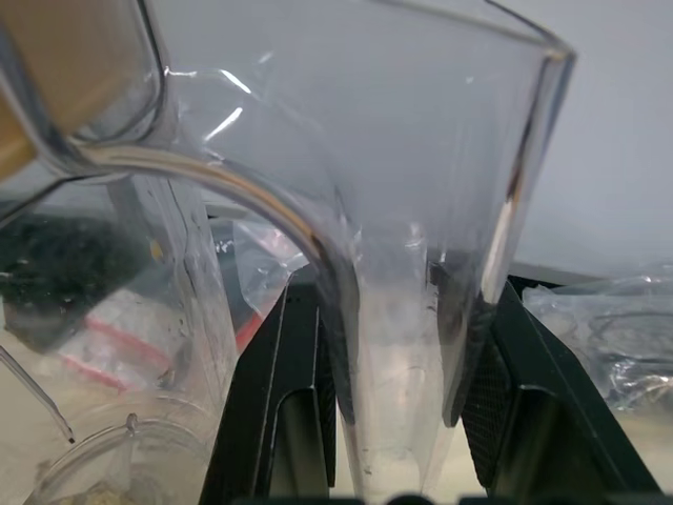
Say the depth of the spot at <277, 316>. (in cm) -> Roughly 6.9 centimetres.
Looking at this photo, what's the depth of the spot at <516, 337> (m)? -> About 0.066 metres.
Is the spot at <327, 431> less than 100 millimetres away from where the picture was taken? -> Yes.
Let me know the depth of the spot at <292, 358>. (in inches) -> About 2.5 inches.
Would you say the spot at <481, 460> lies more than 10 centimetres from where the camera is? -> No.
